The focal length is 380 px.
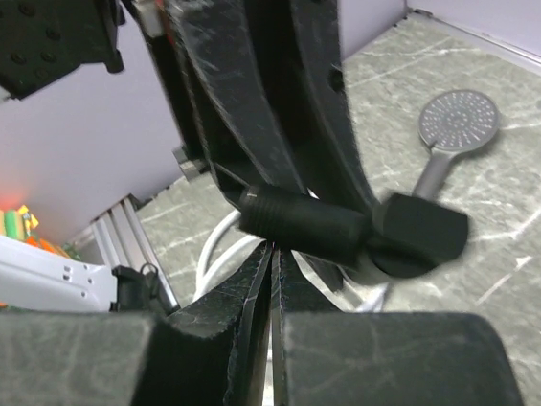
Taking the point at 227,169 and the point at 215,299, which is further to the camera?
the point at 227,169

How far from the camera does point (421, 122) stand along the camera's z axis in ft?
1.98

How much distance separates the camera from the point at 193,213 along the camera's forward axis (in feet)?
2.29

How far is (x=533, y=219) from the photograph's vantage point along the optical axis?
49.1 cm

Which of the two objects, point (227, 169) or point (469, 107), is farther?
point (469, 107)

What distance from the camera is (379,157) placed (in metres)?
0.63

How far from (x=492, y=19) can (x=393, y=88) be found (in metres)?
0.22

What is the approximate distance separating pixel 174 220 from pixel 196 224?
51mm

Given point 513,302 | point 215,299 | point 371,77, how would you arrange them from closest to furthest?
point 215,299
point 513,302
point 371,77

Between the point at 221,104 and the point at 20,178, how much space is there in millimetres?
641

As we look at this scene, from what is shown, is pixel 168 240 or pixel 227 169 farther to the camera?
pixel 168 240

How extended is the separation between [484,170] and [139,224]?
0.60 metres

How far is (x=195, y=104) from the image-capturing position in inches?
5.90

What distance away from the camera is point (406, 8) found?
0.84 meters

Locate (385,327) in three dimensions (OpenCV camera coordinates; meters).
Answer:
(0.010, 0.011, 0.033)

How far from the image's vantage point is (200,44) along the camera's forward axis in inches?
4.78

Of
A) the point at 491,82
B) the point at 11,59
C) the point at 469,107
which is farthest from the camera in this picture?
the point at 491,82

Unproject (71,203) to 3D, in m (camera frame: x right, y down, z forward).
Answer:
(-0.370, 0.001, 0.712)

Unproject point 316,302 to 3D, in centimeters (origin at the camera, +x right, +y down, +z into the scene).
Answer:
(1.1, 2.3, 8.6)

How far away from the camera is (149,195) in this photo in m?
0.79

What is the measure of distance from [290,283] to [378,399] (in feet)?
0.23

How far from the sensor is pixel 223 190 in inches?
7.44

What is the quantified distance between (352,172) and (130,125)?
0.61 m
